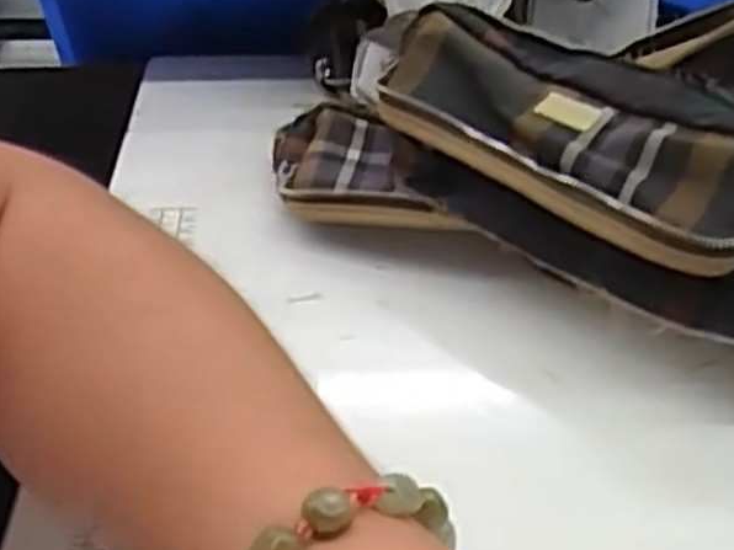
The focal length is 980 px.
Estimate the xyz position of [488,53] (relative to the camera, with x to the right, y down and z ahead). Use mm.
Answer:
(52, -96, 425)

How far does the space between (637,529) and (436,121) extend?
178mm

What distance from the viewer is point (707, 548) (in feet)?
1.17

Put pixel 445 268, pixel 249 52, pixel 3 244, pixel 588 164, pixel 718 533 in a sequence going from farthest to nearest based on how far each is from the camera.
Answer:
1. pixel 249 52
2. pixel 445 268
3. pixel 588 164
4. pixel 718 533
5. pixel 3 244

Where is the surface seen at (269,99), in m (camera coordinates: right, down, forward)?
(-0.056, -0.101, 0.558)

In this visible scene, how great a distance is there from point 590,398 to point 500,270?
0.07 m

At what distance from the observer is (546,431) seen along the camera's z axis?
1.245 ft

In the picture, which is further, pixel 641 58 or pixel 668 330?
pixel 641 58

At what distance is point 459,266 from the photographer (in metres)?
0.43

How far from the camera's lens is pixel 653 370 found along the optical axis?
38.1 centimetres

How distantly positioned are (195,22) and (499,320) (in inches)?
11.51

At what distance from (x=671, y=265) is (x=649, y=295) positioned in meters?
0.02

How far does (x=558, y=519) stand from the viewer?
367mm

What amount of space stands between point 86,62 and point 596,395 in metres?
0.40

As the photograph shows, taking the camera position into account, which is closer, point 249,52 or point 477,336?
point 477,336

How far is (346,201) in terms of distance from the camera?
0.44m

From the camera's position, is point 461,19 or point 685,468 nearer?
point 685,468

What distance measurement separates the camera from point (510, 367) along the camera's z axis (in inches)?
15.49

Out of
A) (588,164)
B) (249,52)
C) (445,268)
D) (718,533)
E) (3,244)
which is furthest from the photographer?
(249,52)

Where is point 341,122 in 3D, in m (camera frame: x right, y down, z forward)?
(-0.012, -0.072, 0.464)

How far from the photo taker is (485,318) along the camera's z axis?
0.41 m

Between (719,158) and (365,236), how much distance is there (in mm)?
152

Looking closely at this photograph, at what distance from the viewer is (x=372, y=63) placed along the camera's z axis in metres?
0.48
